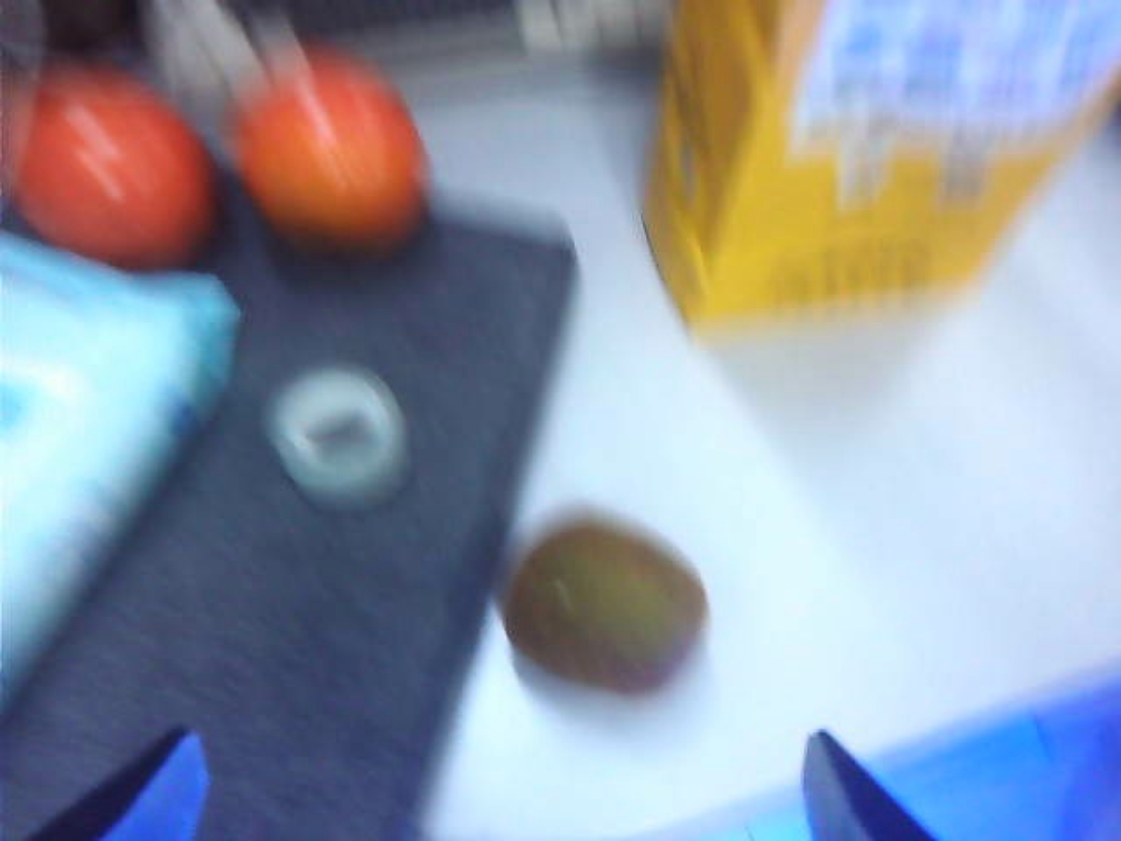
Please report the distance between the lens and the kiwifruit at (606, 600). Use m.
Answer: approximately 0.255 metres
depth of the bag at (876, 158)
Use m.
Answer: approximately 0.301 metres
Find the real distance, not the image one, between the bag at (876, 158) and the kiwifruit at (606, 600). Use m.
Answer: approximately 0.193 metres
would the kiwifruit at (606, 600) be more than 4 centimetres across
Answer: yep
